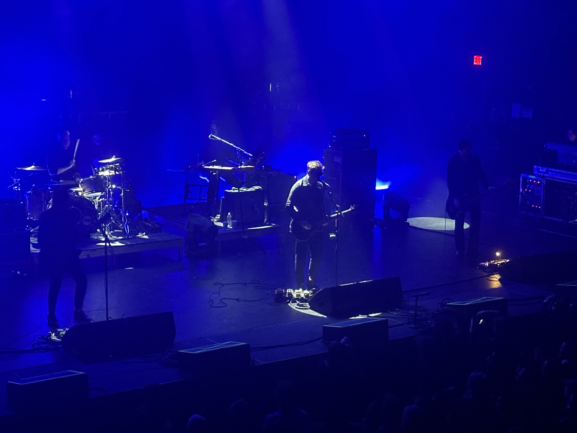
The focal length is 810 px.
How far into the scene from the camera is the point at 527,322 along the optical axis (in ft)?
26.4

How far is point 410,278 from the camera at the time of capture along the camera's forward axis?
10.1m

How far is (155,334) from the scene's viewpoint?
23.4 feet

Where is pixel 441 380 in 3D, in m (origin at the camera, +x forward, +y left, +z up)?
(6.50, -1.23, -1.32)

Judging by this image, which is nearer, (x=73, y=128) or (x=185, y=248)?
(x=185, y=248)

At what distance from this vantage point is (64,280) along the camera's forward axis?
10.1 meters

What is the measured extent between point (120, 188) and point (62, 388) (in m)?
5.92

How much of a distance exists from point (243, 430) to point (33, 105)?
995 centimetres

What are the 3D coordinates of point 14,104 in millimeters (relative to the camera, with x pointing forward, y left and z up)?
(13437, 4488, 1827)

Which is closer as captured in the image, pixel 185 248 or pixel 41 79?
pixel 185 248

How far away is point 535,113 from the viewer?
58.5 feet

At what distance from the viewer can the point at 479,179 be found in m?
11.0

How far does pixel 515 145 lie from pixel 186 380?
518 inches

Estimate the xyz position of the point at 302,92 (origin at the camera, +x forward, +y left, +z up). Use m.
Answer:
(16.86, -0.30, 2.57)

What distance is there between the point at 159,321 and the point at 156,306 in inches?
74.5

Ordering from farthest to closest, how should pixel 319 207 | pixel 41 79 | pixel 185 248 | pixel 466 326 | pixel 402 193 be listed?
pixel 402 193, pixel 41 79, pixel 185 248, pixel 319 207, pixel 466 326

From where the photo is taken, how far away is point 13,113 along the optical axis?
13475mm

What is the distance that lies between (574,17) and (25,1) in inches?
444

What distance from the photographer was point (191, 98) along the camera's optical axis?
50.5ft

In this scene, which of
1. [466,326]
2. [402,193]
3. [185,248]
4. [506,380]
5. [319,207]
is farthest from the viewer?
[402,193]

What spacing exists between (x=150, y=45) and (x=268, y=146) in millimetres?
3318

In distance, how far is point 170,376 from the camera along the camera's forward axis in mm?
6369

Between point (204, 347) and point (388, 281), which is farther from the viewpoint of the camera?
point (388, 281)
